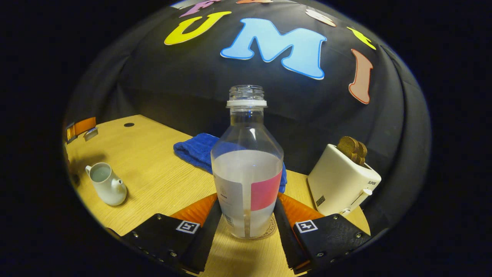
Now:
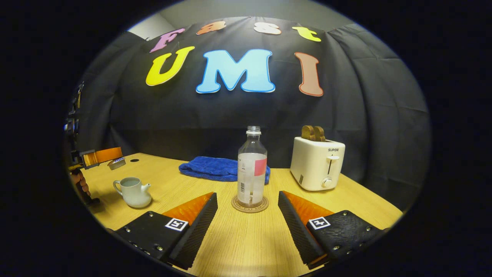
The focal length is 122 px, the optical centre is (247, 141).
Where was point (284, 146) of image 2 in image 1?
[309, 148]
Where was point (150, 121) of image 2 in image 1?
[157, 84]
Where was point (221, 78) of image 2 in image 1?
[257, 45]
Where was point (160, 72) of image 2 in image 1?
[183, 32]
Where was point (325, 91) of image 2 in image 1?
[371, 101]
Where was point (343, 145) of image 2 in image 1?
[379, 178]
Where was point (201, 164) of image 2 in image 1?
[204, 146]
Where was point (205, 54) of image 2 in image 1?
[242, 20]
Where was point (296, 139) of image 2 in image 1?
[329, 147]
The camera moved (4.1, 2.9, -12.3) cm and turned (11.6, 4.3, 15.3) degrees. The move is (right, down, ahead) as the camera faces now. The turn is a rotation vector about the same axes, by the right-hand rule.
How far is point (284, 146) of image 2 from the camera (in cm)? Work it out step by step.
In image 1: (309, 148)
Lens distortion: too large to triangulate
Depth by eye ≈ 53.2 cm
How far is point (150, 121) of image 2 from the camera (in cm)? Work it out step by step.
In image 1: (157, 84)
Lens distortion: too large to triangulate
Depth by eye ≈ 51.8 cm
